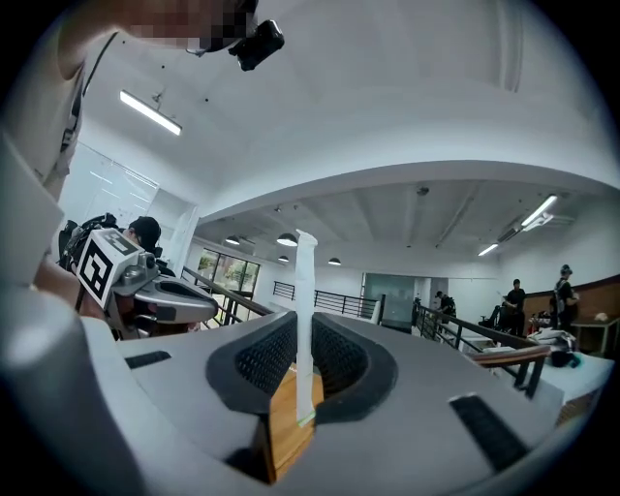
From the viewpoint of this photo, the spot at (203, 161) is 301 cm away.
The distance between the camera and the spot at (325, 179) comes out to 130 cm.
How much farther the spot at (277, 172) is than the spot at (391, 152) from the camera: 79 cm.
Comparing the spot at (180, 175) with the spot at (271, 299), the nearer to the camera is the spot at (180, 175).
